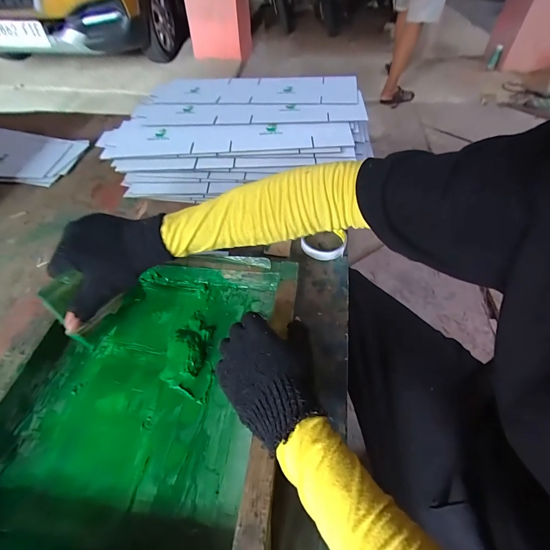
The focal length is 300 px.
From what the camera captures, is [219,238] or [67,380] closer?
[219,238]

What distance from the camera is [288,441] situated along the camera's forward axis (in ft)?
0.892

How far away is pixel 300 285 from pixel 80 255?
12.10 inches

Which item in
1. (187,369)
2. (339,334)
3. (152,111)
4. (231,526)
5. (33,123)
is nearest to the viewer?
(231,526)

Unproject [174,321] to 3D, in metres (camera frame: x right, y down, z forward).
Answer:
(-0.151, 0.070, 0.454)

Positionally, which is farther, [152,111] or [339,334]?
[152,111]

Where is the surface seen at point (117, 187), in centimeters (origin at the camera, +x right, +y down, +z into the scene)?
(-36.2, -20.1, 69.1)

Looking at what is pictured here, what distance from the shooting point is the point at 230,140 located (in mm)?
541

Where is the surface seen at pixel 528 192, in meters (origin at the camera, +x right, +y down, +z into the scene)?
(0.182, -0.059, 0.216)

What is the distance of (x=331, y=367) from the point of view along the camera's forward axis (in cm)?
40.8

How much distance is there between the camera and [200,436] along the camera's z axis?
351 mm

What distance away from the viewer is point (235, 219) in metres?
0.347

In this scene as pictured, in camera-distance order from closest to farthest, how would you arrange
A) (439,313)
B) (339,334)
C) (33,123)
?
1. (339,334)
2. (33,123)
3. (439,313)

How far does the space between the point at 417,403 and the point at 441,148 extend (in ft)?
6.473

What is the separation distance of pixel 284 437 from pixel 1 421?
36.6 centimetres

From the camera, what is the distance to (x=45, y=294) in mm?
333

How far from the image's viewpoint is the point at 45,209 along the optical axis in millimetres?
642

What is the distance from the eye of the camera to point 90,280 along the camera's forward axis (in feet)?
1.147

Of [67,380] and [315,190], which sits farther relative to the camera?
[67,380]

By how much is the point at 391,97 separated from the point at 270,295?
94.72 inches

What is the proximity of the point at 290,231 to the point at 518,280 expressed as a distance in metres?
0.218

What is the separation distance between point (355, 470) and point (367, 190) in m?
0.256

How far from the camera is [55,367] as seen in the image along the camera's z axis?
0.413m
